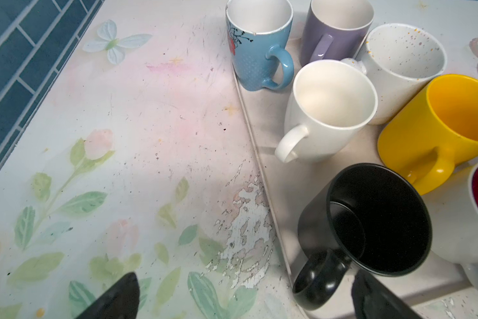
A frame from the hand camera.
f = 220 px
**Question:** Trimming the picture from its right side, which would disappear sooner: the yellow mug located at (456, 121) or the handle located at (298, 133)?
**Answer:** The yellow mug

**Question:** Would an arrow drawn from the gripper pointing away from the handle located at (298, 133) aim to the right or left?
**Answer:** Left

